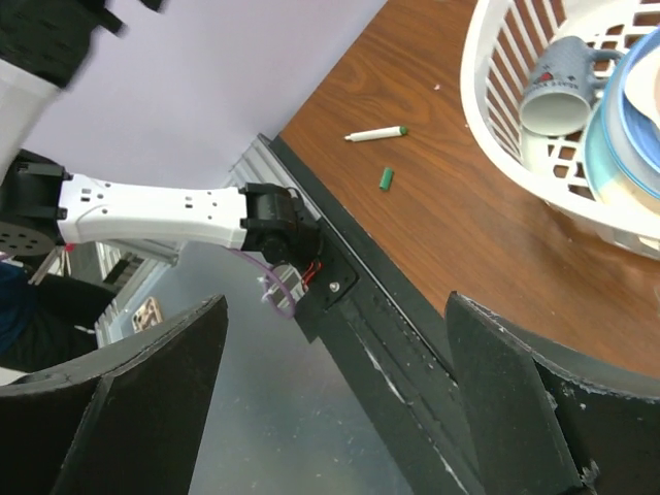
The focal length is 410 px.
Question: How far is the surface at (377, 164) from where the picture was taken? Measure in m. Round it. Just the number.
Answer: 0.60

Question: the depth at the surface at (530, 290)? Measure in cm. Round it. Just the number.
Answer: 43

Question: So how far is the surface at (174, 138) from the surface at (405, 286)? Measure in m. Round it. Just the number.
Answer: 0.48

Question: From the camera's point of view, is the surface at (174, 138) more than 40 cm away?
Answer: yes

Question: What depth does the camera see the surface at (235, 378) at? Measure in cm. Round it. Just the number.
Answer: 64

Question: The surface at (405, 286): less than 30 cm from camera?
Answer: no

